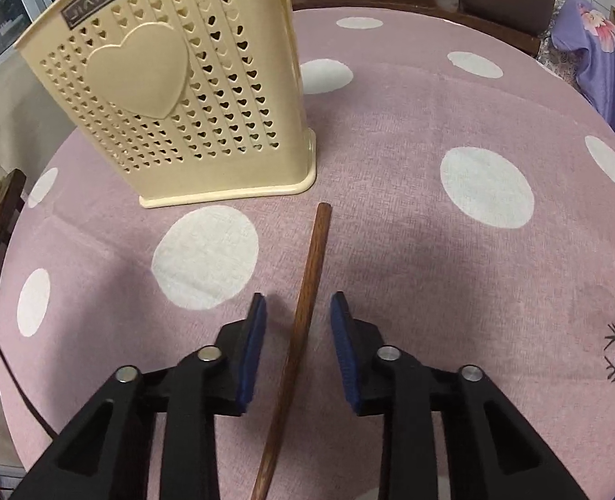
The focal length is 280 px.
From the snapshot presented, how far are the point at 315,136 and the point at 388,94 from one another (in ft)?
0.272

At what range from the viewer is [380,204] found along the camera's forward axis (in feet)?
0.509

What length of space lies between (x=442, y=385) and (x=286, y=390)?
7.1 cm

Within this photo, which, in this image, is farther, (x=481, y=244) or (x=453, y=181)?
(x=453, y=181)

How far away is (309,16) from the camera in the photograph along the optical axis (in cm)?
35.2

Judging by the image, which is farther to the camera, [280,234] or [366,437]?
[280,234]

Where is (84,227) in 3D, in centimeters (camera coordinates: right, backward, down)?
(-19.4, -18.8, -1.6)

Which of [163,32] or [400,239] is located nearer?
[163,32]

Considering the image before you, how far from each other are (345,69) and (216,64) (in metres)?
0.192

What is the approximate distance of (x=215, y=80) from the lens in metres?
0.101

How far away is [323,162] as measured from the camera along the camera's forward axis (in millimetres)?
176

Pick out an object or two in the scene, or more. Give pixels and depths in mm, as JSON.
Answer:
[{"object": "brown wooden chopstick", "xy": [304, 314], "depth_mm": 129}]

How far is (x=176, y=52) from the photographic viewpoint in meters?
0.083

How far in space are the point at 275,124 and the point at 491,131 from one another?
0.171 metres

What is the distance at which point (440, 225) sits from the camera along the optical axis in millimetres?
143

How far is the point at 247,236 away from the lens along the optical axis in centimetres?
15.8

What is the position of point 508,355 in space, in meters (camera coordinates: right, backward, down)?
(0.098, -0.105, 0.053)

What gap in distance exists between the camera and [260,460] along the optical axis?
10.0 centimetres
